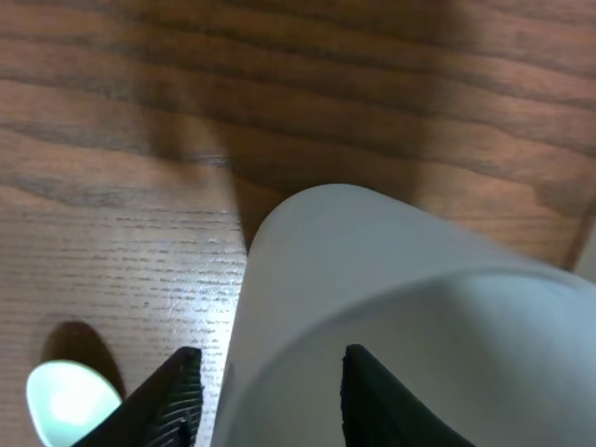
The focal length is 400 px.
**Question:** Give me the range from the camera to point column 347, row 35. Reply in plain English.
**Answer:** Point column 347, row 35 sits 12.3 cm from the camera.

**Question:** Quick one: depth of point column 360, row 86? Reply in plain English.
**Answer:** Looking through the camera, point column 360, row 86 is about 12.9 cm away.

**Question:** How far does point column 286, row 188 sit from point column 591, row 252? Reply in plain English.
**Answer:** The actual distance between point column 591, row 252 and point column 286, row 188 is close to 12.3 cm.

**Question:** Report the depth difference of point column 591, row 252 with respect to point column 54, row 229. Reply in plain English.
**Answer:** The depth of point column 591, row 252 exceeds that of point column 54, row 229 by 3.7 cm.

